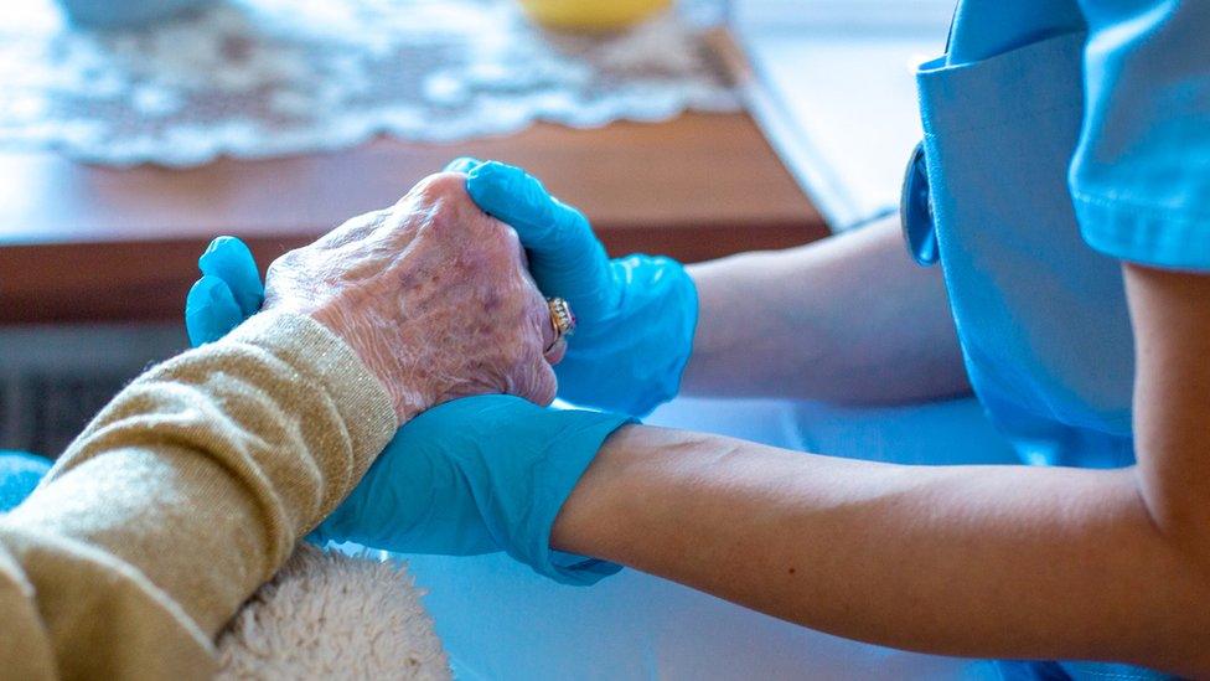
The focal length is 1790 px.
How far from the camera would you say the pocket on scrub top is? Measure in centimeters. Round it. Reply in plain English.
Answer: Roughly 77 centimeters from the viewpoint.
quick check: the surface at column 428, row 314 or the surface at column 807, row 352 closer to cam? Reply in plain English.
Answer: The surface at column 428, row 314.
Measure the blue latex glove at column 441, row 457 to the pocket on scrub top at column 1024, row 241, straight line. Measure in centimeters. Round it. Reply in plain English.
Answer: Looks like 27 centimeters.
How far away does the blue latex glove at column 441, row 457 sit from the point where this was shot? Measure in centimeters. Round it. Reply in plain English.
Answer: 79 centimeters.
Depth to the surface at column 1208, row 144, please. Measure in centimeters. Round it. Reply in plain English.
Answer: Roughly 65 centimeters.
What's the range from the camera to the surface at column 487, row 432? Measure in centimeters. Round it. Reply in plain English.
Answer: Roughly 80 centimeters from the viewpoint.
